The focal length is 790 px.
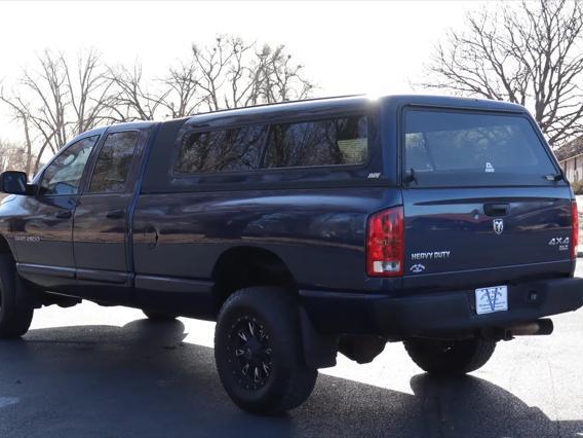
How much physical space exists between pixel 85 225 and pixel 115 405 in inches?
65.2

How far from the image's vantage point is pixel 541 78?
3317cm

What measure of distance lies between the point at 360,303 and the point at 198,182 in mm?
1713

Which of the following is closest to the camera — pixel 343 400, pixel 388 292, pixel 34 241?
pixel 388 292

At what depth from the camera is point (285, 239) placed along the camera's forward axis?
16.1 ft

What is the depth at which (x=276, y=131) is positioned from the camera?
5.35 metres

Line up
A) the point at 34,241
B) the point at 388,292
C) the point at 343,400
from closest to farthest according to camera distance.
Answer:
the point at 388,292
the point at 343,400
the point at 34,241

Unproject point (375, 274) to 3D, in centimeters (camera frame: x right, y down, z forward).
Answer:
(47, 31, 452)

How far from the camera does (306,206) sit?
191 inches

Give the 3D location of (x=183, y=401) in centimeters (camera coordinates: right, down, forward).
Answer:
(-76, 129, 560)

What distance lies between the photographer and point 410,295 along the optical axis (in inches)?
180

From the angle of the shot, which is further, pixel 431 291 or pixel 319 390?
pixel 319 390

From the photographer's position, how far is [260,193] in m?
5.19

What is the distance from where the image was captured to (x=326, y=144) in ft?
16.4

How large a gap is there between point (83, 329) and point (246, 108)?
401 cm

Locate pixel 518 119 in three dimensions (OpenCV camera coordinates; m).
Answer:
(1.63, -0.71, 5.72)

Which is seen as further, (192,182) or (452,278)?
(192,182)

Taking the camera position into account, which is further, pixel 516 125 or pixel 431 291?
pixel 516 125

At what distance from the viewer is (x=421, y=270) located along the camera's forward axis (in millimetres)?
4596

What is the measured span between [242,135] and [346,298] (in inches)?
60.7

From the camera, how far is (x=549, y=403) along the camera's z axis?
5.49m

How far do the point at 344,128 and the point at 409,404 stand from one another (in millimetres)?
1987

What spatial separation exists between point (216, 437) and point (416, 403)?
1.53 metres
